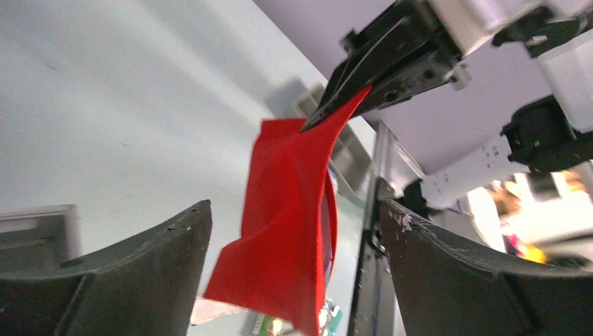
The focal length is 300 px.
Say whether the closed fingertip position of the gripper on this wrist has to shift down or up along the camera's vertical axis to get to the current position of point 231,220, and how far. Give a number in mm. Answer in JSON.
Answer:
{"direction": "down", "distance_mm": 59}

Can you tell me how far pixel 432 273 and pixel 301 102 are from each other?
58.7 cm

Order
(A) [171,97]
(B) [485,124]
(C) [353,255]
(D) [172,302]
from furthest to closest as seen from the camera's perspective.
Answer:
(B) [485,124], (C) [353,255], (A) [171,97], (D) [172,302]

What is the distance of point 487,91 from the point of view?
76.4 cm

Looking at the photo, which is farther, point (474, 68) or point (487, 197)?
point (487, 197)

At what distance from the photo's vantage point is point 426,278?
0.314 ft

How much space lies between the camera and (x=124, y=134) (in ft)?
1.274

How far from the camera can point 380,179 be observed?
780mm

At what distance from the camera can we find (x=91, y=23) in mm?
407

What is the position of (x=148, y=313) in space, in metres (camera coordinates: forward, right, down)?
(0.086, -0.043, 0.042)

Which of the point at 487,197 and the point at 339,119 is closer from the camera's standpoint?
the point at 339,119

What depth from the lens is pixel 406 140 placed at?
37.26 inches

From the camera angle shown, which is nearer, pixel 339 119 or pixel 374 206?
pixel 339 119

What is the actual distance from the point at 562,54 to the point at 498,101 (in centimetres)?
56.6

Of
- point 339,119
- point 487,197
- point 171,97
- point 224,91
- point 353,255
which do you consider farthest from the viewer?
point 487,197

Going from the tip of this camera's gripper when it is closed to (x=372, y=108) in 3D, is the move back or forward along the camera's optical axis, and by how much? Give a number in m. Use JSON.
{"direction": "forward", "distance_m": 0.095}

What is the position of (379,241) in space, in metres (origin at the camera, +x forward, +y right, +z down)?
(0.678, 0.182, 0.164)

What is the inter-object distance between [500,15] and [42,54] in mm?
461

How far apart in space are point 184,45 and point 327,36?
0.388m

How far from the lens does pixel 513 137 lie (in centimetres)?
45.8

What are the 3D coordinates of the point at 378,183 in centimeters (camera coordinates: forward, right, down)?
(77.0, 20.4, 3.9)

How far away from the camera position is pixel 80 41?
1.277 feet

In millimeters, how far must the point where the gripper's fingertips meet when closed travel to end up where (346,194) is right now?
508

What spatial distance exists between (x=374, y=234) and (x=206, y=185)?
403 millimetres

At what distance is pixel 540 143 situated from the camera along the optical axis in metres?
0.416

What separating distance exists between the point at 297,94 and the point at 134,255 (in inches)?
24.60

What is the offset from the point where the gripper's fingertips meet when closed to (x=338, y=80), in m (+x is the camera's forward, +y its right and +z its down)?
(0.130, 0.039, -0.100)
